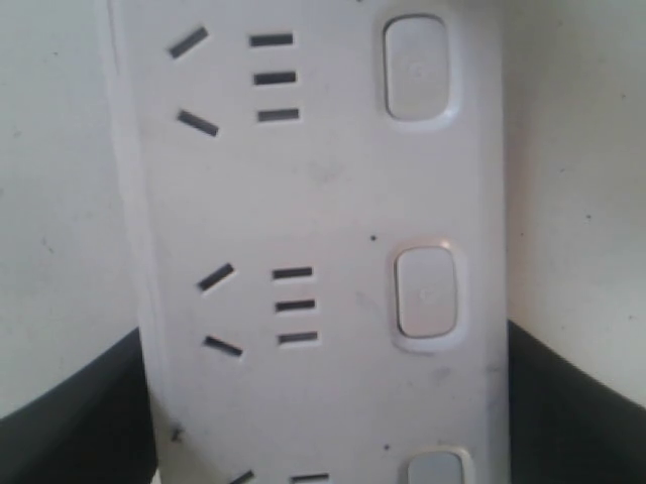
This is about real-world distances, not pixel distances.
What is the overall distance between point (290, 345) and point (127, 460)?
0.122 ft

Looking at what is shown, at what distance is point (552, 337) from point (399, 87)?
8.0 cm

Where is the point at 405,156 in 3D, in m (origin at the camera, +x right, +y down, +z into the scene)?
(0.015, -0.011, 0.087)

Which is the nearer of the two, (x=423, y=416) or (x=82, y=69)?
(x=423, y=416)

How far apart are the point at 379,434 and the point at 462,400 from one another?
1.7cm

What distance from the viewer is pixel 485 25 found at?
8.9cm

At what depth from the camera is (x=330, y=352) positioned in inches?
3.55

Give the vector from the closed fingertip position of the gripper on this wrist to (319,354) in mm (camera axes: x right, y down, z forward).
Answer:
(-2, -7, -30)

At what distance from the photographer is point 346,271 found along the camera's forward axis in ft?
0.291

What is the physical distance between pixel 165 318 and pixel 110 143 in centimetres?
5.2

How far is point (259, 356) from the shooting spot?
0.090m

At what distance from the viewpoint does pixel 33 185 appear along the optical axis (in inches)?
4.68

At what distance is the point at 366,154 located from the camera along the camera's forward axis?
8.6cm

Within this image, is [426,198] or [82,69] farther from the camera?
[82,69]

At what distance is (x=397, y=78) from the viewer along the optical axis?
8.5cm

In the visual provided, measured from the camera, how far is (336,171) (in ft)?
0.283

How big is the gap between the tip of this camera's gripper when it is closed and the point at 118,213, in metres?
0.061

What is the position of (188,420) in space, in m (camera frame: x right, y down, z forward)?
(-0.024, 0.037, 0.092)

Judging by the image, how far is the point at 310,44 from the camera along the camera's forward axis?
8.3 centimetres

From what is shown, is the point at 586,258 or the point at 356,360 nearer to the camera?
the point at 356,360

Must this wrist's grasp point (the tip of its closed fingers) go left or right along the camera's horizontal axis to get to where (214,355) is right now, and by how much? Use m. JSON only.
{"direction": "left", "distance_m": 0.021}

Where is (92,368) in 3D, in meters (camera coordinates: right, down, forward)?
(-0.042, 0.027, 0.091)

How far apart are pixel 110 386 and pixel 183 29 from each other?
61 mm

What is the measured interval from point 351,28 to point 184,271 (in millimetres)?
50
